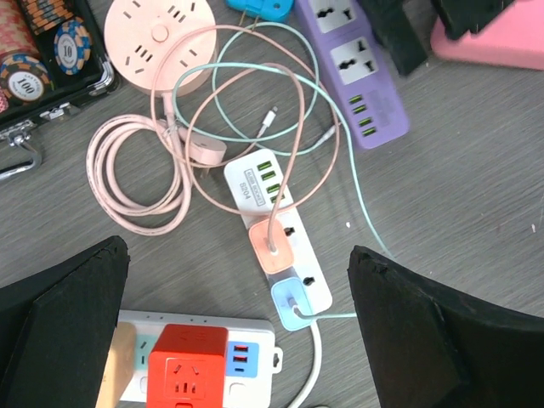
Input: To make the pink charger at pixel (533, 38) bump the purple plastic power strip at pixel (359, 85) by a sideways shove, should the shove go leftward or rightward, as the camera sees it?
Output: leftward
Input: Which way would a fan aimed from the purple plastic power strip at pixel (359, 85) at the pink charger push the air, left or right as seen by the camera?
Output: right
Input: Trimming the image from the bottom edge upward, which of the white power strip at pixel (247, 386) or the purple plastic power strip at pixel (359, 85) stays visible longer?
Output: the purple plastic power strip
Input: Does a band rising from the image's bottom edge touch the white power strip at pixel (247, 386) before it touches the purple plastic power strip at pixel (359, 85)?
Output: yes
